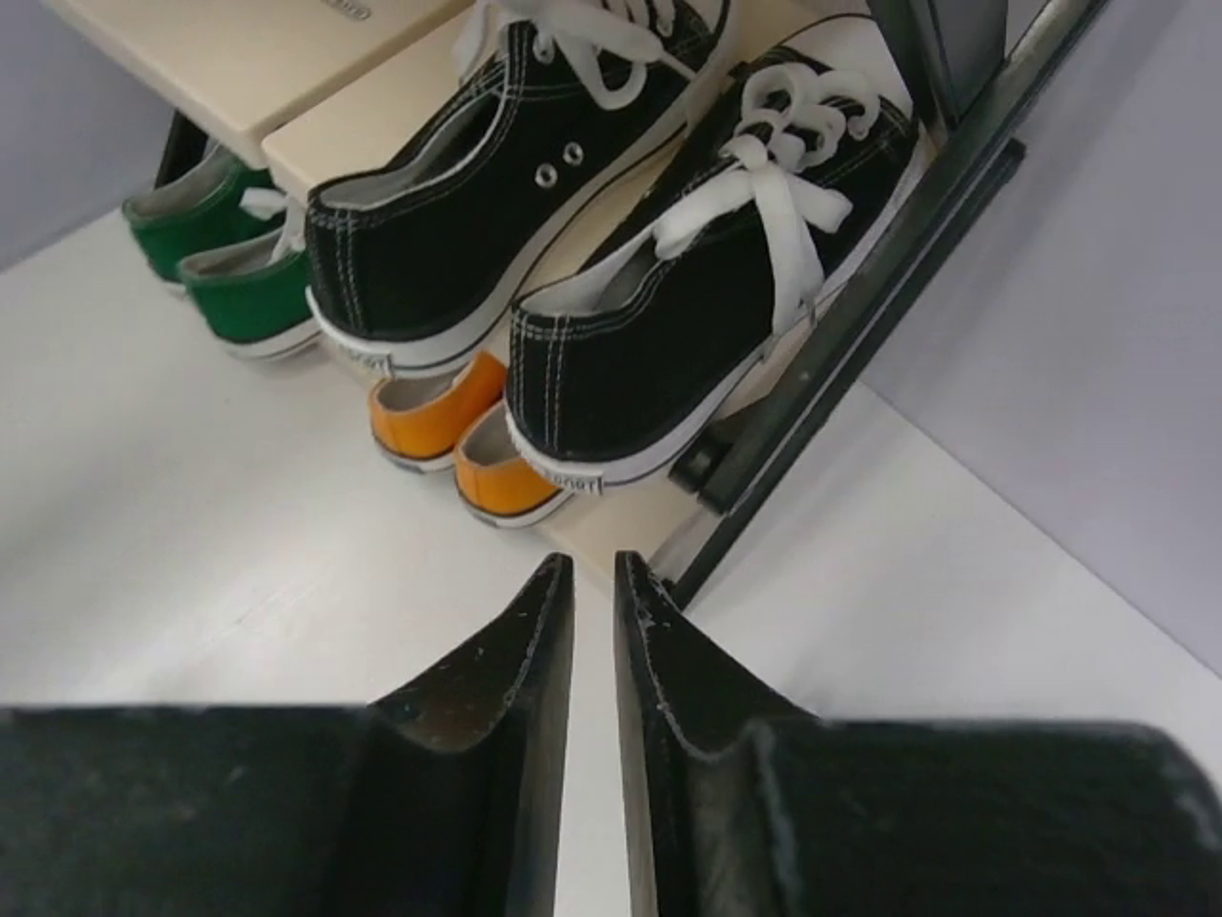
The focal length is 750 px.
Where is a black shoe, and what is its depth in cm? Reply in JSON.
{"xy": [774, 199], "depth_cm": 22.4}
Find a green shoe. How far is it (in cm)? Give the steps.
Location: (249, 285)
Edges: (240, 243), (295, 351)
Size in pixels = √((295 − 240)² + (351 − 243)²) = 121 px
Actual size ≈ 7.4 cm
Distance from the camera = focal length × actual size ÷ size in pixels = 750 × 7.4 ÷ 121 = 45.9 cm
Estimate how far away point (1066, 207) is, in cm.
35.9
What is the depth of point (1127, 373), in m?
0.390
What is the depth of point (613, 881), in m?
0.416
